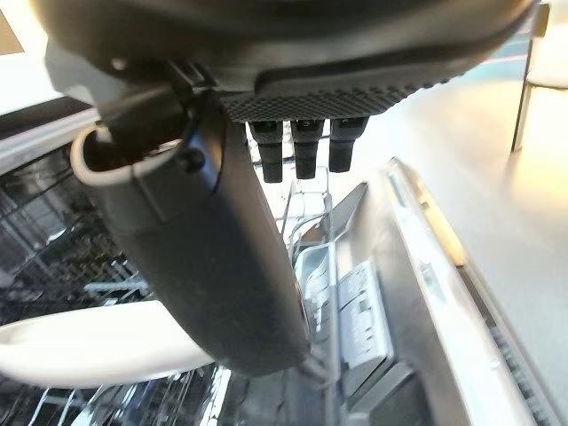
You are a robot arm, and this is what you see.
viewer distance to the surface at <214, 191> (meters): 0.053
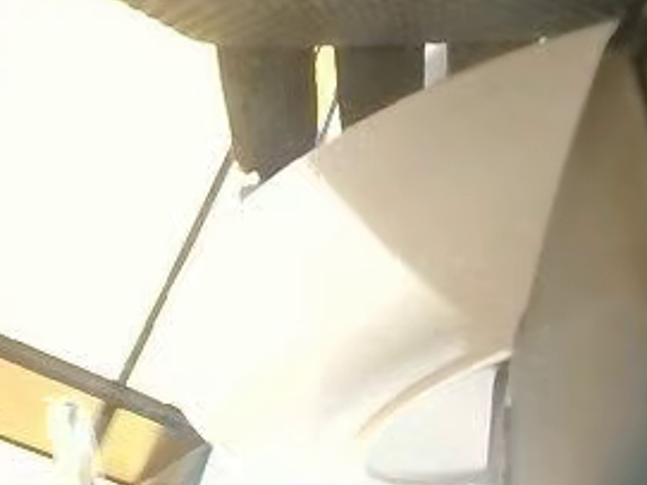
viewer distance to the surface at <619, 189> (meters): 0.057
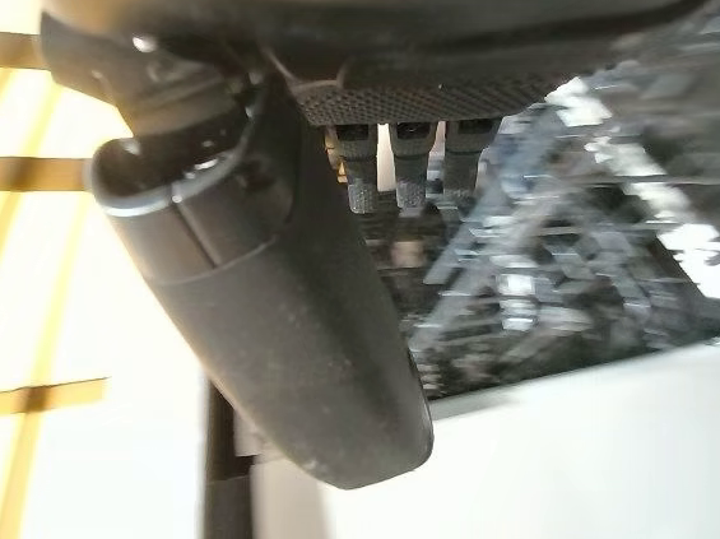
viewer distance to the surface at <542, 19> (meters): 0.045
